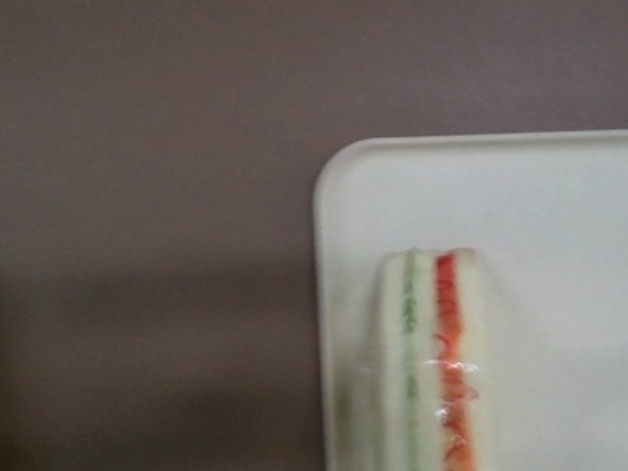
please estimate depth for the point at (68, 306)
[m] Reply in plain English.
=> Along the camera's viewing axis, the point at (68, 306) is 0.369 m out.
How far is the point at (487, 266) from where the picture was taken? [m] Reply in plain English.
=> From where the picture was taken, the point at (487, 266) is about 0.342 m away.
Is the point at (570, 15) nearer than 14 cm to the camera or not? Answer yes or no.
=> no
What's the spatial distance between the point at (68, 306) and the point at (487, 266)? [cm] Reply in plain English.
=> The vector from the point at (68, 306) to the point at (487, 266) has a length of 23.8 cm.
